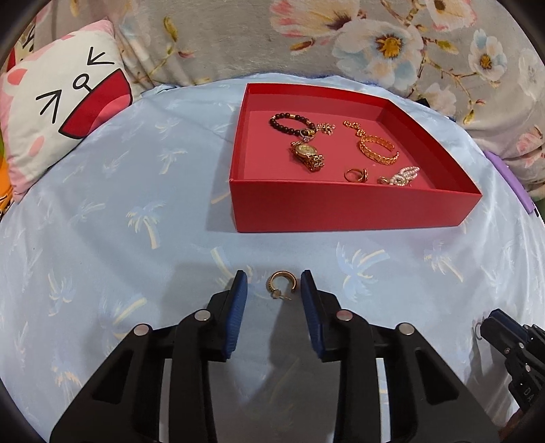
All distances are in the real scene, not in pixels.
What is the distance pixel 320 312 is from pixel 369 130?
12.00 inches

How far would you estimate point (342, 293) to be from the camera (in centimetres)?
12.5

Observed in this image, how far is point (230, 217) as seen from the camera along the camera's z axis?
16.1 centimetres

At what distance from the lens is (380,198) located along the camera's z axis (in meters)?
0.129

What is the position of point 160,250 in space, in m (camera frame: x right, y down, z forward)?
(-0.082, 0.022, 0.137)

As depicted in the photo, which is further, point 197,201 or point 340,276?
point 197,201

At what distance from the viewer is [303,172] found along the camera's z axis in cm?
20.1

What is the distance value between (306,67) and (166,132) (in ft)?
1.112

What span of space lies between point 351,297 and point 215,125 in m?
0.261

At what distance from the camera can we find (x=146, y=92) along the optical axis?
37.9 centimetres

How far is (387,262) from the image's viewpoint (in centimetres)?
14.0

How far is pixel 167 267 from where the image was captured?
5.09 inches

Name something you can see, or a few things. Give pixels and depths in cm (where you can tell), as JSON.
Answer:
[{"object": "cat-face pillow", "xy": [64, 102]}, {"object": "bead bracelet", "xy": [288, 123]}, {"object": "red tray", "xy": [354, 211], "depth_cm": 13.8}, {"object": "gold watch", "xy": [306, 153], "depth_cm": 20.1}, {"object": "floral blanket", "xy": [340, 41]}, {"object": "gold chain bracelet", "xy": [378, 150]}]

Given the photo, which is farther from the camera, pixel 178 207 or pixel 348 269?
pixel 178 207

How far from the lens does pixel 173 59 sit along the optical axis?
33.6 centimetres

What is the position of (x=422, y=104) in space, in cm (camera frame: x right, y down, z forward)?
(40.2, -31.4, 38.9)

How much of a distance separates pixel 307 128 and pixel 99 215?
274 millimetres

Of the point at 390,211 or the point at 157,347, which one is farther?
the point at 390,211
